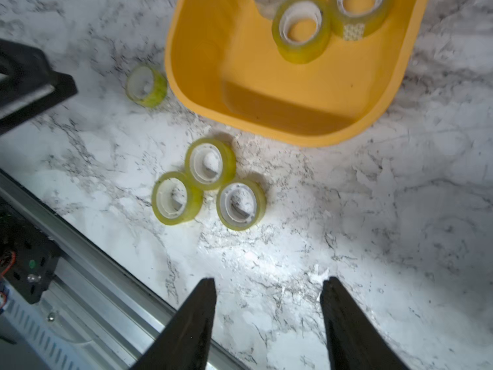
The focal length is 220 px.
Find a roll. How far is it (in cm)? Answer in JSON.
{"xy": [352, 27], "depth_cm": 18.1}
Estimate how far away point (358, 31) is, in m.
0.185
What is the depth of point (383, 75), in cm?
17.4
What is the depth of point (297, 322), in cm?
18.9
